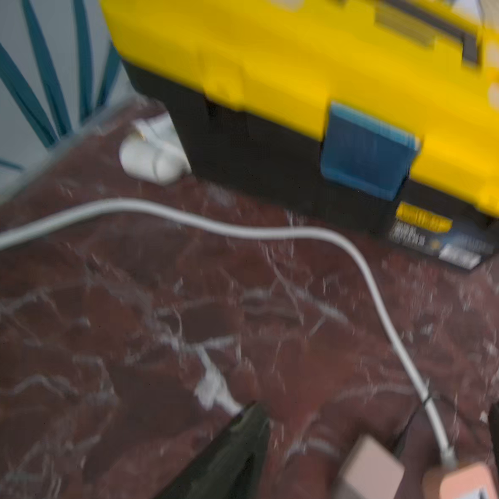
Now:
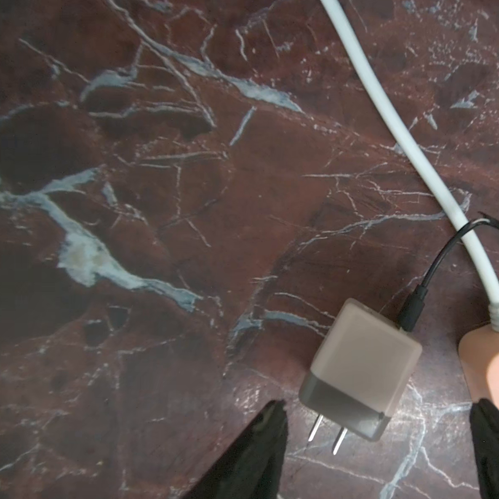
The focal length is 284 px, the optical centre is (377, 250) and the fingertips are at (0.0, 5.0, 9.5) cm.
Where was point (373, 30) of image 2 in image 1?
[385, 289]
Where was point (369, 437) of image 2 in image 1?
out of view
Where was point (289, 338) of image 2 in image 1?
[320, 461]
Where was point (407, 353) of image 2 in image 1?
[397, 473]
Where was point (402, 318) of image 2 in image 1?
[394, 451]
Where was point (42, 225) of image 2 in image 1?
[194, 365]
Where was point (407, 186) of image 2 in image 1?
[397, 370]
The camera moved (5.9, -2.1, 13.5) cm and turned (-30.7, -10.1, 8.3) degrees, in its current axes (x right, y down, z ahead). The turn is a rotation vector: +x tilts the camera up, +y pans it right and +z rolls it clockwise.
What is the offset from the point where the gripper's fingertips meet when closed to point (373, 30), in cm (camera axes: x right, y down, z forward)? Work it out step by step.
Same point in image 1: (385, 289)
Lens distortion: small, but non-square pixels can throw off triangulation
Estimated depth ≈ 14.8 cm
Right of the camera ≈ -0.2 cm
Down from the camera ≈ -10.8 cm
Offset = (right, down, depth) − fingertips = (-0.2, -10.8, 14.8) − (0.0, 5.0, 9.5) = (-0.2, -15.8, 5.3) cm
Would closing now pinch that exact spot? no
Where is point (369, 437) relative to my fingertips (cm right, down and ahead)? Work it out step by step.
Same point in image 1: out of view, so can't triangulate
Estimated depth ≈ 12.4 cm
Right of the camera ≈ -0.4 cm
Down from the camera ≈ 7.6 cm
Offset = (right, down, depth) − fingertips = (-0.4, 7.6, 12.4) − (0.0, 5.0, 9.5) = (-0.4, 2.6, 2.9) cm
Would closing now pinch that exact spot? no
